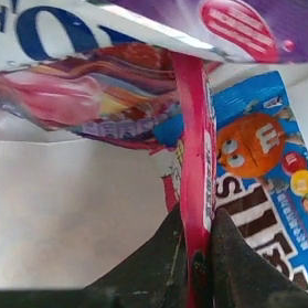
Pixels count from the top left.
(1) Check which of the magenta-pink packet near x=194, y=152 and the spot at x=110, y=112 is farther from the camera. Use a full sentence.
Solution: Checking the magenta-pink packet near x=194, y=152 against the spot at x=110, y=112, the farther from the camera turns out to be the spot at x=110, y=112.
(2) what depth is the spot at x=114, y=201 at
Use a full sentence.
Solution: Along the camera's viewing axis, the spot at x=114, y=201 is 223 mm out.
(3) How far away does the spot at x=262, y=7 sit from the point where this was shot? Use a full sentence.
Solution: From where the picture was taken, the spot at x=262, y=7 is about 121 mm away.
(4) Has the spot at x=152, y=225 got more than 400 mm of space between it and the camera? True or false?
Solution: False
(5) How far would I have to move to get from the magenta-pink packet near x=194, y=152 to the spot at x=110, y=112 in a straight line? Use a full sentence.
Solution: The real-world distance between the magenta-pink packet near x=194, y=152 and the spot at x=110, y=112 is approximately 73 mm.
(6) the spot at x=9, y=209 or the spot at x=242, y=32 nearer to camera
Use a full sentence.
Solution: Measured from the camera, the closer of the spot at x=9, y=209 and the spot at x=242, y=32 is the spot at x=242, y=32.
